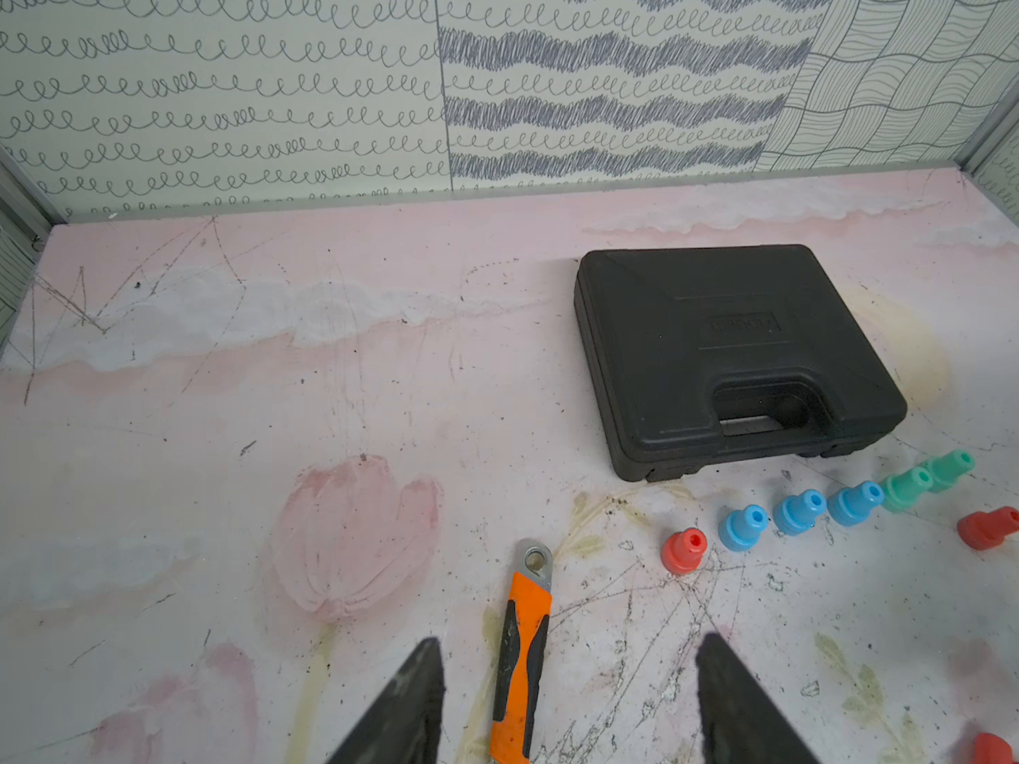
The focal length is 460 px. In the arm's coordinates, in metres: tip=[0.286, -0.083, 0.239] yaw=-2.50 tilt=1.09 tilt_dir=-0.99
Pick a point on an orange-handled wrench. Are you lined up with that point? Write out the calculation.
Orange-handled wrench: pixel (519, 678)
Spot straight below the gripper: (529, 721)
Gap right in the image ≈ -0.007 m
Gap up in the image ≈ 0.020 m
Image right, in the arm's axes = (cos(yaw), sin(yaw)) = (cos(-2.50), sin(-2.50)) = (-0.801, -0.598)
Image up, in the arm's axes = (-sin(yaw), cos(yaw)) = (0.598, -0.801)
Move = gap right × image right + gap up × image up = -0.007 × (-0.801, -0.598) + 0.020 × (0.598, -0.801) = (0.018, -0.012) m
Goal = tip + move = (0.286, -0.083) + (0.018, -0.012) = (0.304, -0.095) m
Length of the move = √(0.018² + (-0.012)²) = 0.022 m
Lined up (within 0.02 m)? 0.022 ≥ 0.02, so no
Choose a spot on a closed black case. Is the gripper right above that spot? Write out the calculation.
Closed black case: pixel (732, 348)
Spot straight below the gripper: (529, 721)
Gap right in the image ≈ 0.145 m
Gap up in the image ≈ 0.227 m
Image right, in the arm's axes = (cos(yaw), sin(yaw)) = (cos(-2.50), sin(-2.50)) = (-0.801, -0.598)
Image up, in the arm's axes = (-sin(yaw), cos(yaw)) = (0.598, -0.801)
Move = gap right × image right + gap up × image up = 0.145 × (-0.801, -0.598) + 0.227 × (0.598, -0.801) = (0.020, -0.269) m
Goal = tip + move = (0.286, -0.083) + (0.020, -0.269) = (0.306, -0.352) m
Length of the move = √(0.020² + (-0.269)²) = 0.270 m
Lined up (within 0.02 m)? 0.270 ≥ 0.02, so no
